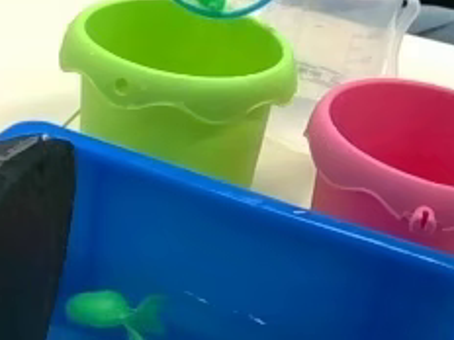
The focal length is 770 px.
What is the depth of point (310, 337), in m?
0.299
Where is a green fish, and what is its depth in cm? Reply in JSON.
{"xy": [98, 307], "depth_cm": 30.1}
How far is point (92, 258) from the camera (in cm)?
31.6
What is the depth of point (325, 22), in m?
0.446
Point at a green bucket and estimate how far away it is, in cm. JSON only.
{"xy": [181, 86], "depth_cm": 34.3}
